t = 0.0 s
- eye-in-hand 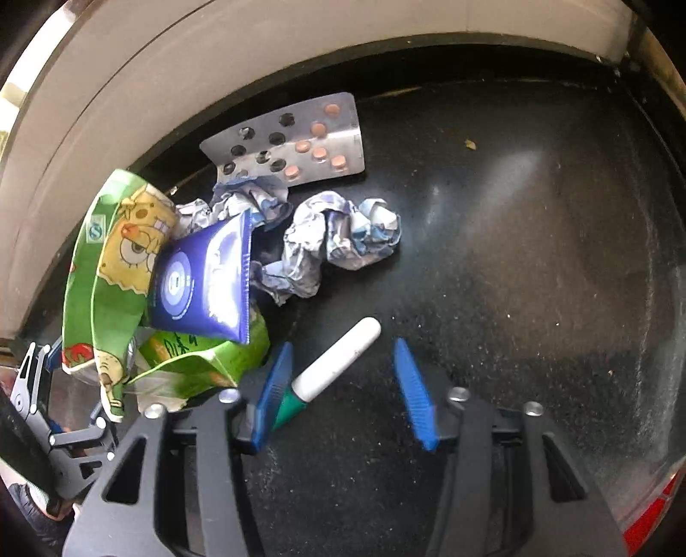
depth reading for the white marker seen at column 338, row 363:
0.120 m
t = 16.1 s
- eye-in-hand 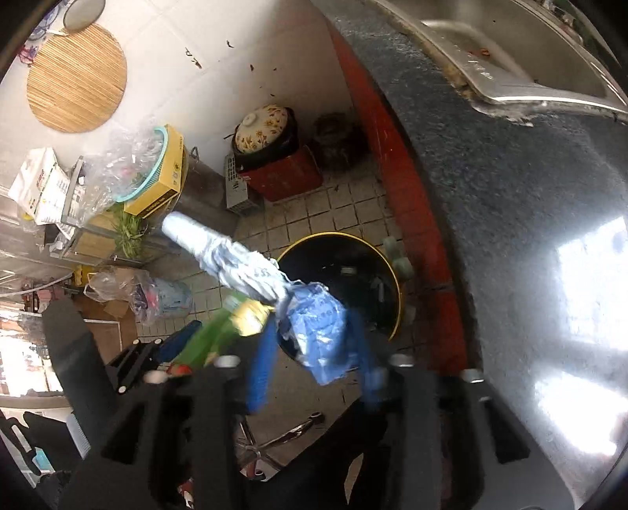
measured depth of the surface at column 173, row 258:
1.219 m
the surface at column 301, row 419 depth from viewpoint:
0.832 m
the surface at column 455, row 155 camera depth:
0.118 m
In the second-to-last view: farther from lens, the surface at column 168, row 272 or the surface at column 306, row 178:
the surface at column 306, row 178
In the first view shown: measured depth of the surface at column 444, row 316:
0.127 m
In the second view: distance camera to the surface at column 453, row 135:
0.119 m
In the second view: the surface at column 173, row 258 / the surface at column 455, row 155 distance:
1.424 m
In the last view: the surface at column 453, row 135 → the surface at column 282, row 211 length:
0.959 m
